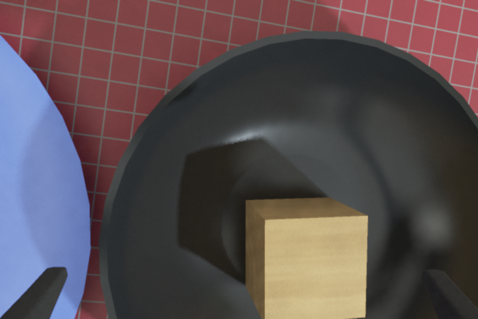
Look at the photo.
> How far does the hand have to reach forward to get level with the cube? Answer in a sentence.
In the gripper's forward direction, the gap from the tips to the cube measures 46 millimetres.
> What lateral and vertical jog brings the TCP onto the line toward the spot at (359, 25)? Answer in a sentence.
To aim the arm at the spot at (359, 25), jog it 58 millimetres right and 48 millimetres up.
> Is the cube right of the gripper or left of it? Answer in a sentence.
The lateral correction needed for the cube is to the right.
> How far is the bowl at (299, 146) displaced sideways from the gripper fingers? Answer in a sentence.
Relative to the jaws, the side-to-side position of the bowl at (299, 146) is 27 millimetres right.
> Forward gap along the tool axis between gripper tips and the bowl at (299, 146)? Answer in a sentence.
Counting only the direction the gripper points, the bowl at (299, 146) is ahead of the jaw tips by 104 millimetres.
